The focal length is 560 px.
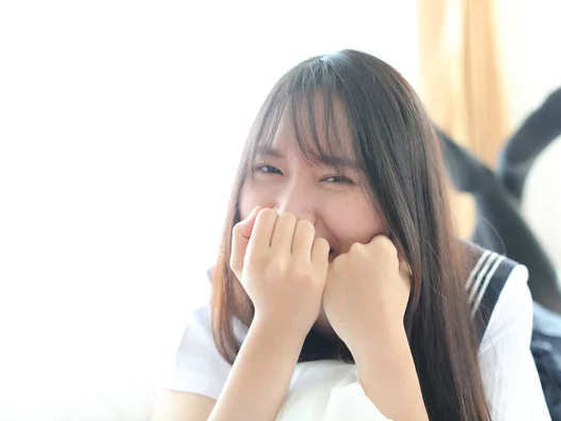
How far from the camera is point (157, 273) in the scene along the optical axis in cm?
87

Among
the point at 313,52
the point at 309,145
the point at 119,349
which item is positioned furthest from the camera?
the point at 313,52

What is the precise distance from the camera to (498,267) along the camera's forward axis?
2.65 feet

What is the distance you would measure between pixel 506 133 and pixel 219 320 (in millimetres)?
999

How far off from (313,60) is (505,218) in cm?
62

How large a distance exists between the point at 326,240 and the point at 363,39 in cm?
63

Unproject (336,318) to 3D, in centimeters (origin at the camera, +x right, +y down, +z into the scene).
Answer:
(6, 12, 61)

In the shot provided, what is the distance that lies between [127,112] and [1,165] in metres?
0.20

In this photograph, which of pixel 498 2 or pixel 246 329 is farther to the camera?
pixel 498 2

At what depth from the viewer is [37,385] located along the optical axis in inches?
27.8

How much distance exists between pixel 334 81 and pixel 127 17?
0.38 m

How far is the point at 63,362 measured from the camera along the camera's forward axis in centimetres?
74

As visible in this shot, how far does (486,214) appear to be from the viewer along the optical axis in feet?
3.72

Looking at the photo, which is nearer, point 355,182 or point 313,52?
point 355,182

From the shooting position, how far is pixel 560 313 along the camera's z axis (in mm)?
1092

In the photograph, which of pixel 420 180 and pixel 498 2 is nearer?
pixel 420 180

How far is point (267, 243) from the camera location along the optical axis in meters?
0.62

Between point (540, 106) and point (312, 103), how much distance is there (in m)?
0.74

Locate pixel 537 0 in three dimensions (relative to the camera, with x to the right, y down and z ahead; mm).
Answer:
(648, -530, 1403)

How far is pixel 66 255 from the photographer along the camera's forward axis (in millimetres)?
789

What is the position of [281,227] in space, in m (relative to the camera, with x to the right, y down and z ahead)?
(0.00, 0.02, 0.62)

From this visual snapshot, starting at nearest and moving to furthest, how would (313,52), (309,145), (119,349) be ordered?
1. (309,145)
2. (119,349)
3. (313,52)

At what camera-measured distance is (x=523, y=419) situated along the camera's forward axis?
2.32 feet
